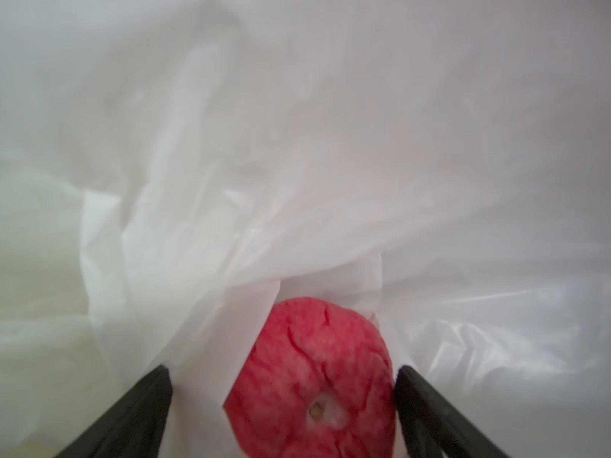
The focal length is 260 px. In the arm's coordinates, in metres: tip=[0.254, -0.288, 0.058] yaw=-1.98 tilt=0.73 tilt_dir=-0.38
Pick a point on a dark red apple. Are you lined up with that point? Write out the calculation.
Dark red apple: pixel (310, 404)
Going straight down, the gripper lands at: (276, 377)
Error right in the image ≈ 0.011 m
Error up in the image ≈ -0.006 m
Image right, in the arm's axes = (cos(yaw), sin(yaw)) = (cos(-1.98), sin(-1.98)) = (-0.398, -0.917)
Image up, in the arm's axes = (-sin(yaw), cos(yaw)) = (0.917, -0.398)
Move = error right × image right + error up × image up = 0.011 × (-0.398, -0.917) + (-0.006) × (0.917, -0.398) = (-0.010, -0.008) m
Goal = tip + move = (0.254, -0.288) + (-0.010, -0.008) = (0.244, -0.296) m
Length of the move = √((-0.010)² + (-0.008)²) = 0.013 m
Lined up (within 0.02 m)? 0.013 < 0.02, so yes
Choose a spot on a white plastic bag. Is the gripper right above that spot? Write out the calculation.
White plastic bag: pixel (383, 158)
Going straight down, the gripper lands at: (276, 377)
Error right in the image ≈ 0.066 m
Error up in the image ≈ 0.106 m
Image right, in the arm's axes = (cos(yaw), sin(yaw)) = (cos(-1.98), sin(-1.98)) = (-0.398, -0.917)
Image up, in the arm's axes = (-sin(yaw), cos(yaw)) = (0.917, -0.398)
Move = error right × image right + error up × image up = 0.066 × (-0.398, -0.917) + 0.106 × (0.917, -0.398) = (0.071, -0.103) m
Goal = tip + move = (0.254, -0.288) + (0.071, -0.103) = (0.325, -0.391) m
Length of the move = √(0.071² + (-0.103)²) = 0.125 m
Lined up (within 0.02 m)? 0.125 ≥ 0.02, so no
